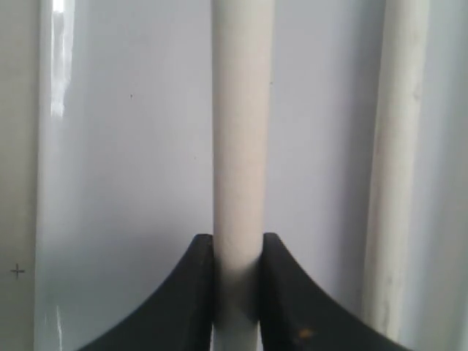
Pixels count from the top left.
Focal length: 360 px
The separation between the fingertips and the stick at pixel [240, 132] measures 0.054 meters.
